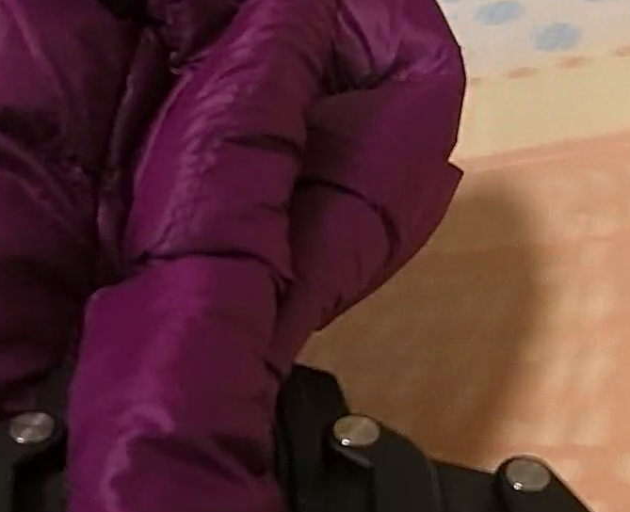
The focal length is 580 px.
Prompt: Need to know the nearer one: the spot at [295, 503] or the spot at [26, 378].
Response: the spot at [295, 503]

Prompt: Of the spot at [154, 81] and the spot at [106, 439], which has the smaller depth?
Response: the spot at [106, 439]

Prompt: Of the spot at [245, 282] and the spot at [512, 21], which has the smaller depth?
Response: the spot at [245, 282]

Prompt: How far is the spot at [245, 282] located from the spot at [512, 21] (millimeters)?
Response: approximately 320 mm

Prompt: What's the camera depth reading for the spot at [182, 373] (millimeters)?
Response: approximately 74 mm

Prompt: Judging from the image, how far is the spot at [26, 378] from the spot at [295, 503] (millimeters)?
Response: approximately 55 mm

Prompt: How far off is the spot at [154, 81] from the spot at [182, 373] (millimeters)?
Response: approximately 73 mm

